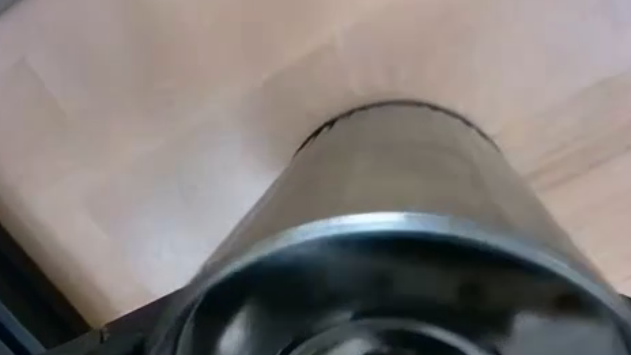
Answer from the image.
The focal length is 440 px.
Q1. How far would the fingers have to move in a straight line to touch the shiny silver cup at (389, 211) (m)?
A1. 0.058

